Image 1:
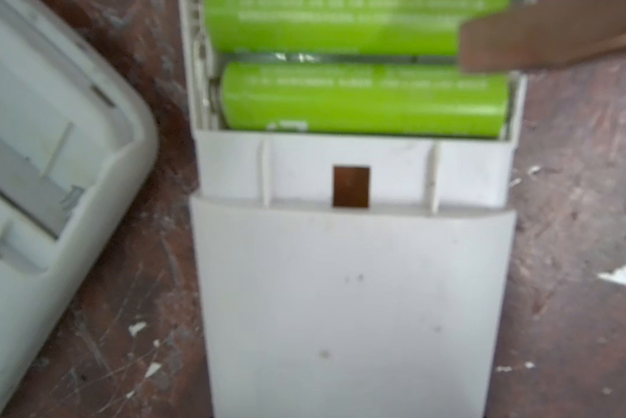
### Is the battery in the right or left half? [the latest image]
right

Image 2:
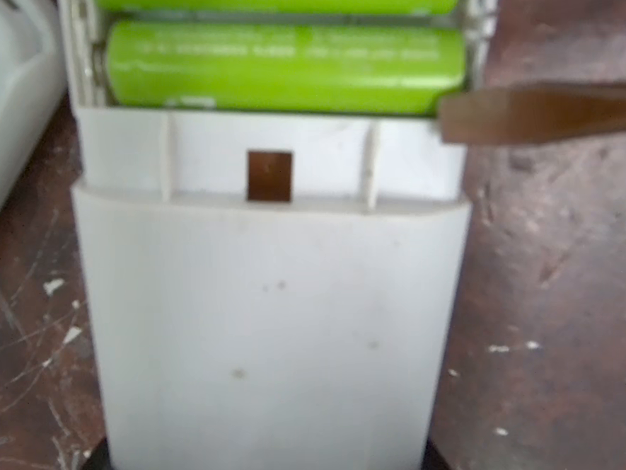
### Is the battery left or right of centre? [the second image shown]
left

